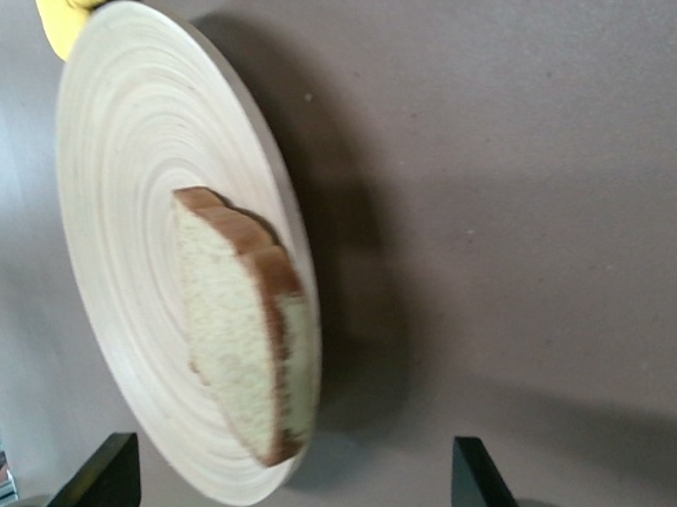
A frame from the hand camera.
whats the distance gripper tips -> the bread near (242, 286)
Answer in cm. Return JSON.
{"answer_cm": 7.3}
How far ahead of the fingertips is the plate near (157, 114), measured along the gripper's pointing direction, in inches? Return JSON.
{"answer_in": 6.0}
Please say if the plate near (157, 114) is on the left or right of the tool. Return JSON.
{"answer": "left"}
